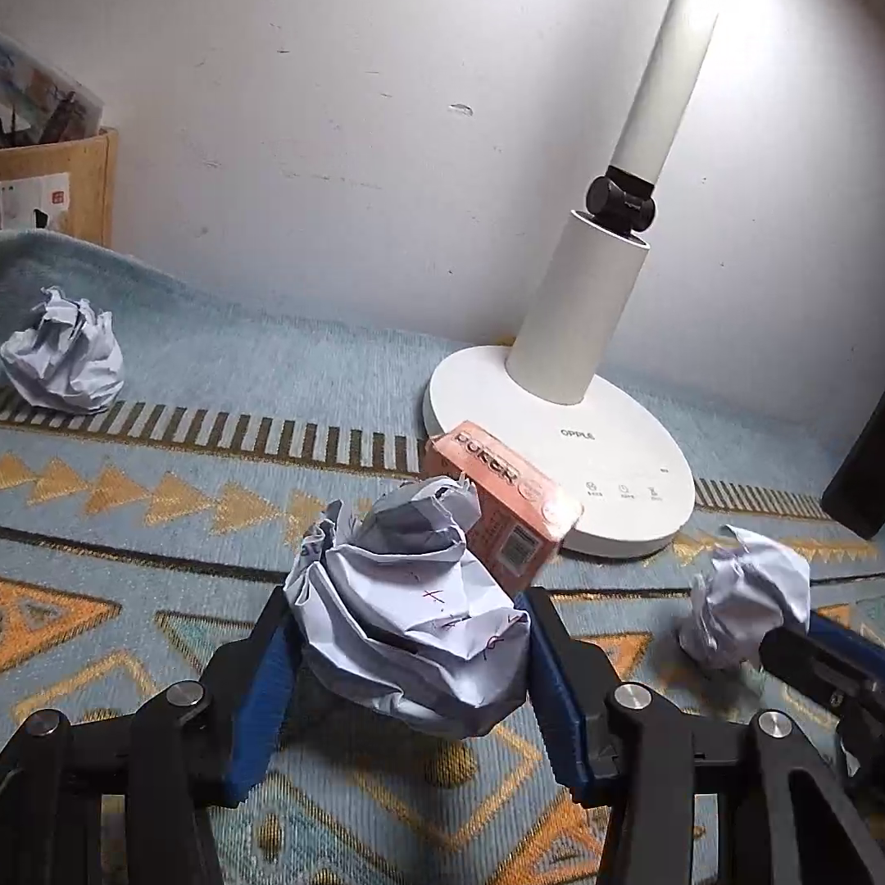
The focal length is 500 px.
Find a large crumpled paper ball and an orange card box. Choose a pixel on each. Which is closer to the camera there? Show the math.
Large crumpled paper ball: at (412, 619), depth ≈ 9.8 cm
Orange card box: at (498, 508), depth ≈ 16.1 cm
Comparison: 9.8 < 16.1
Answer: large crumpled paper ball
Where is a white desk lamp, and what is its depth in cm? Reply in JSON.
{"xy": [564, 447], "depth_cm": 23.5}
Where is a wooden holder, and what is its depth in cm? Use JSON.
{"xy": [39, 184], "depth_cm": 15.7}
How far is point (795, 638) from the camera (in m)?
0.122
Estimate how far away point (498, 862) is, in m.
0.106
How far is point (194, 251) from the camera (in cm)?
25.9
